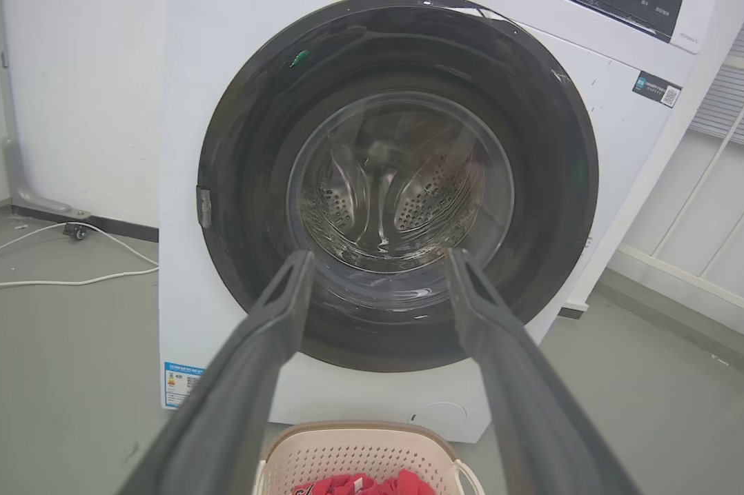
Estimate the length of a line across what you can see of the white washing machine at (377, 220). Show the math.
Physical size ≈ 61.7 cm
Edges: (160, 220), (611, 220)
Apparent size = 611 - 160 = 451 px
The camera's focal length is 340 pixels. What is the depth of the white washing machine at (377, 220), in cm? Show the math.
Distance from the camera = focal length · physical size / apparent size = 340 · 61.7 / 451 = 46.5 cm
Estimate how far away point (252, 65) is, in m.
0.347
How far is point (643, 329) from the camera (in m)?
1.408
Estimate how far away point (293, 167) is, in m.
0.429
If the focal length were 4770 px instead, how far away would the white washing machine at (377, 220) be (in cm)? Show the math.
Distance from the camera = focal length · physical size / apparent size = 4770 · 61.7 / 451 = 652.6 cm
